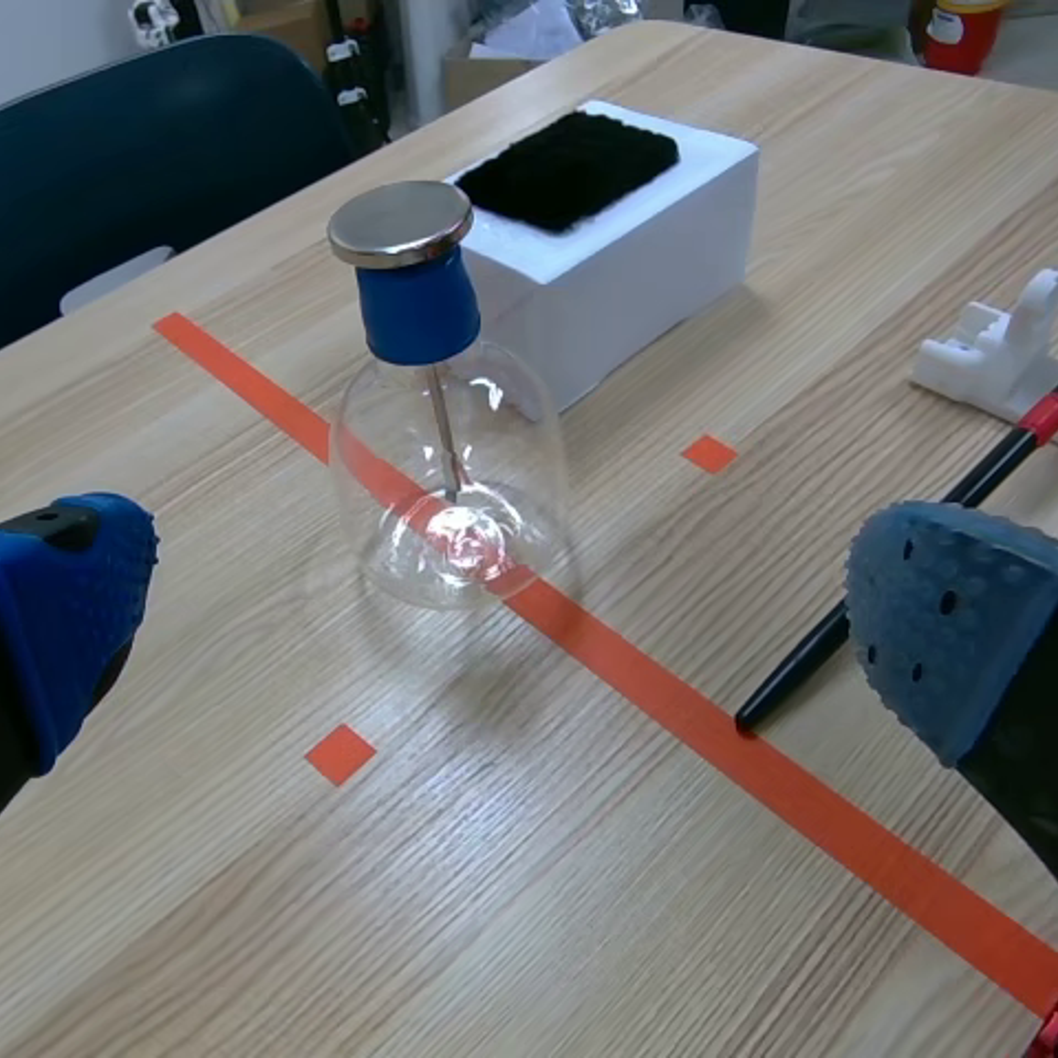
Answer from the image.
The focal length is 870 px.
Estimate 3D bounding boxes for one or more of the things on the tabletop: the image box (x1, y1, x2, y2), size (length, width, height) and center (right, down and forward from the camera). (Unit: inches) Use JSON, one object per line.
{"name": "clear glass bottle", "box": [328, 181, 566, 608], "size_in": [2.9, 2.4, 6.0], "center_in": [-1.2, -1.4, 12.5]}

